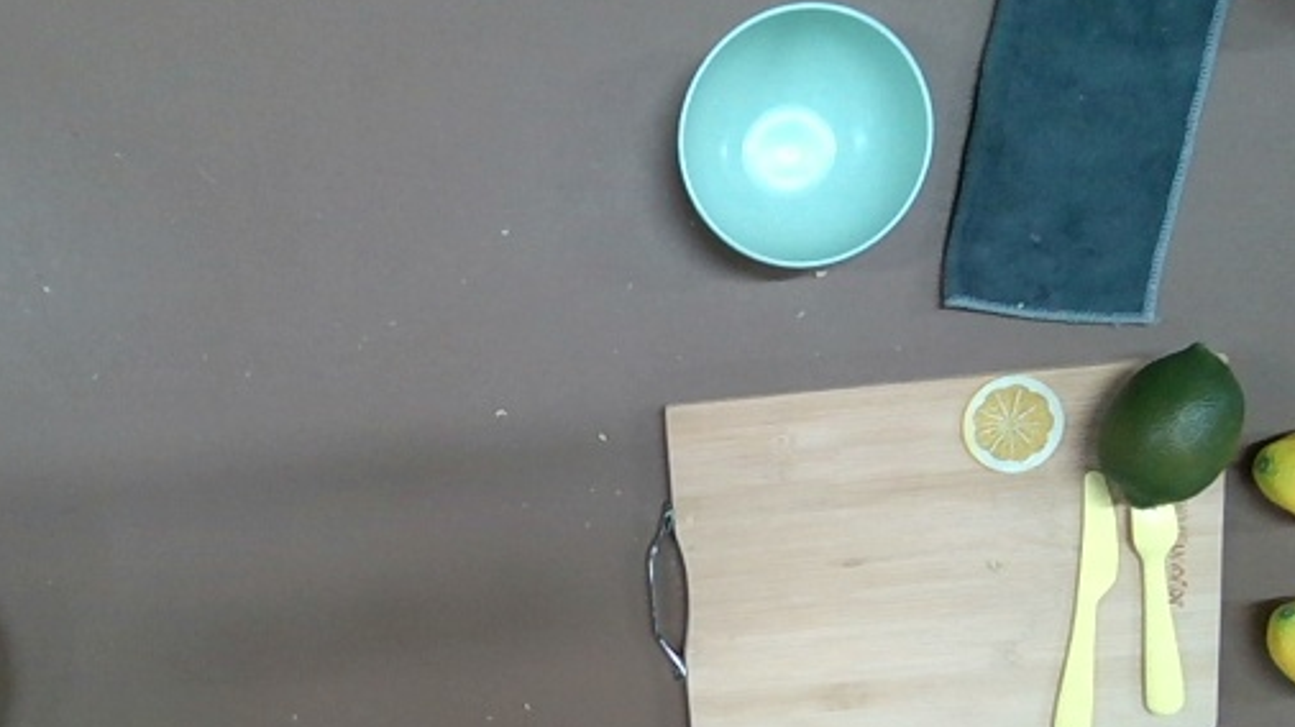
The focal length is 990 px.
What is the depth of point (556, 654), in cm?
64.1
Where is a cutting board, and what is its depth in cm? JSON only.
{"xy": [879, 579], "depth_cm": 61.2}
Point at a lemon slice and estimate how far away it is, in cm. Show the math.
Pixel: (1014, 413)
Endpoints: (963, 423), (1063, 423)
Size in the image = 1063 - 963 = 100 px
Actual size ~ 5.9 cm
Distance = focal length * actual size / size in the image = 990 * 5.9 / 100 = 58.4 cm
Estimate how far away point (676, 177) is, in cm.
58.0
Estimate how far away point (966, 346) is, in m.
0.59
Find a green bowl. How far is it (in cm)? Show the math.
Pixel: (804, 131)
Endpoints: (712, 228), (898, 42)
Size in the image = sqrt((898 - 712)**2 + (228 - 42)**2) = 263 px
Actual size ~ 13.5 cm
Distance = focal length * actual size / size in the image = 990 * 13.5 / 263 = 50.8 cm
